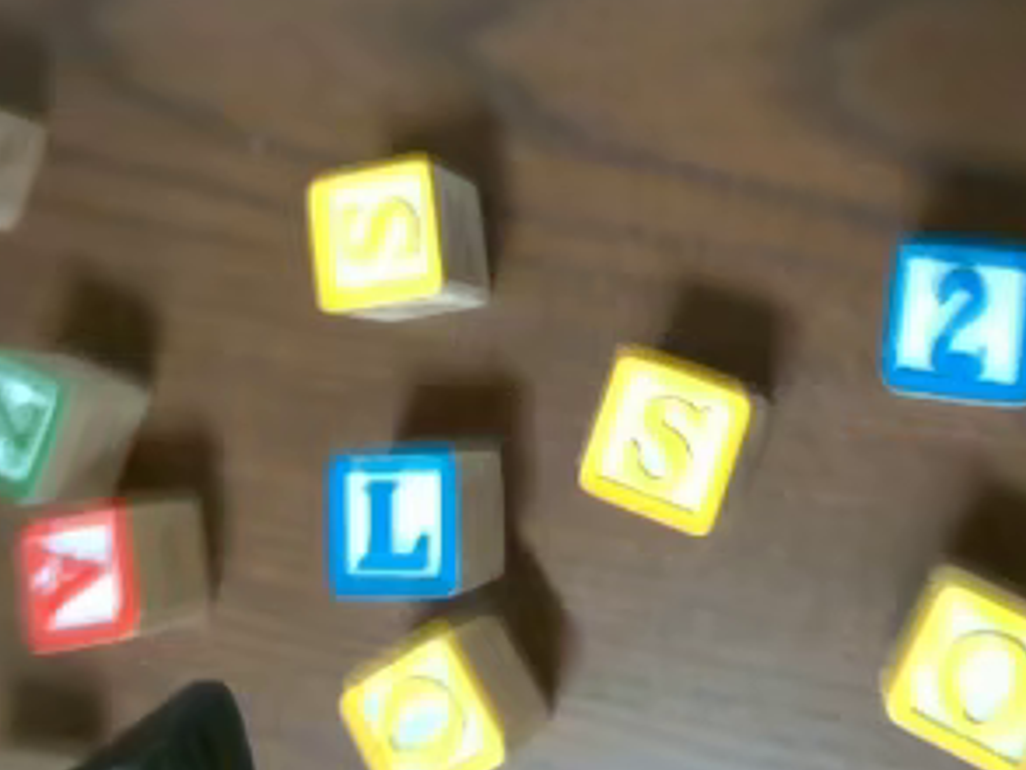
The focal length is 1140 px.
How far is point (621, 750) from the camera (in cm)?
26.4
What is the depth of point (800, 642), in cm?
25.7
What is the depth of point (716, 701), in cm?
26.0
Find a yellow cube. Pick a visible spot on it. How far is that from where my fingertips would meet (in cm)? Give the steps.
Where the fingertips would meet: at (658, 754), depth ≈ 9.5 cm
Yellow cube: at (989, 659), depth ≈ 21.9 cm
Forward = object depth - fingertip depth = 21.9 - 9.5 = 12.4 cm
Right of the fingertips ≈ 6.4 cm
Down from the fingertips ≈ 2.7 cm
Distance = sqrt(forward^2 + right^2 + down^2) = sqrt(12.4^2 + 6.4^2 + 2.7^2) = 14.2 cm
